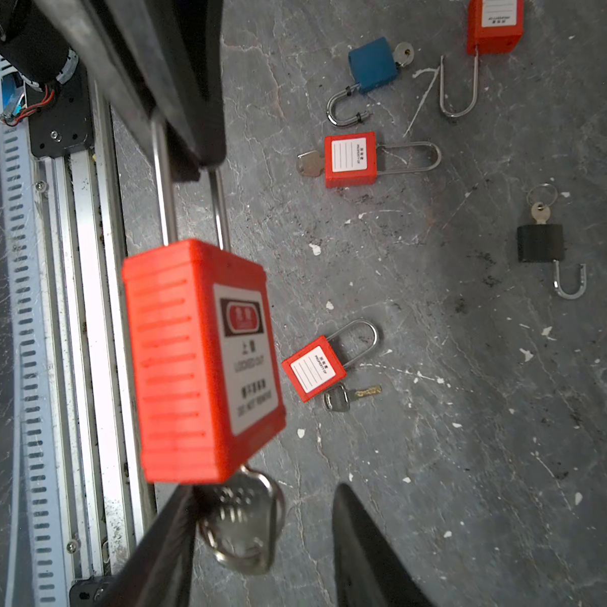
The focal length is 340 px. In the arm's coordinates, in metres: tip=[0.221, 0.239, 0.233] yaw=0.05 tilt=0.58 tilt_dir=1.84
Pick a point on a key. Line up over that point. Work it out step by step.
Key: pixel (338, 397)
Spot straight below the gripper: (260, 499)
Gap right in the image ≈ 0.040 m
Gap up in the image ≈ -0.007 m (measured in the arm's xy plane; from this camera angle, the point appears above the landing spot)
Image right, in the arm's axes = (cos(yaw), sin(yaw)) = (cos(0.05), sin(0.05)) = (0.999, 0.050)
Image up, in the arm's axes = (-sin(yaw), cos(yaw)) = (-0.050, 0.999)
Move = gap right × image right + gap up × image up = 0.040 × (0.999, 0.050) + (-0.007) × (-0.050, 0.999) = (0.040, -0.005) m
New position = tip + move = (0.221, 0.239) + (0.040, -0.005) = (0.261, 0.234) m
Distance to move = √(0.040² + (-0.005)²) = 0.040 m
Lined up to begin with (within 0.02 m)? 0.040 ≥ 0.02, so no
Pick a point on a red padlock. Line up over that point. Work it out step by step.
Red padlock: pixel (314, 370)
Spot straight below the gripper: (260, 499)
Gap right in the image ≈ 0.018 m
Gap up in the image ≈ 0.017 m
Image right, in the arm's axes = (cos(yaw), sin(yaw)) = (cos(0.05), sin(0.05)) = (0.999, 0.050)
Image up, in the arm's axes = (-sin(yaw), cos(yaw)) = (-0.050, 0.999)
Move = gap right × image right + gap up × image up = 0.018 × (0.999, 0.050) + 0.017 × (-0.050, 0.999) = (0.017, 0.018) m
New position = tip + move = (0.221, 0.239) + (0.017, 0.018) = (0.238, 0.257) m
Distance to move = √(0.017² + 0.018²) = 0.025 m
Lined up to begin with (within 0.02 m)? 0.025 ≥ 0.02, so no
